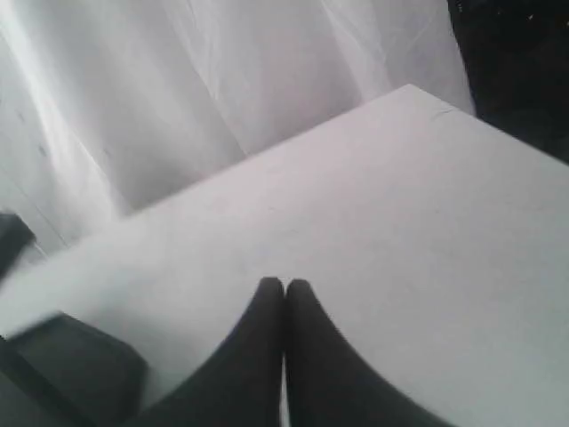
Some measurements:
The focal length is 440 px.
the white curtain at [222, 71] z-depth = 27.9in
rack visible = No
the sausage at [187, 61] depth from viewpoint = No sausage visible
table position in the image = [401, 205]
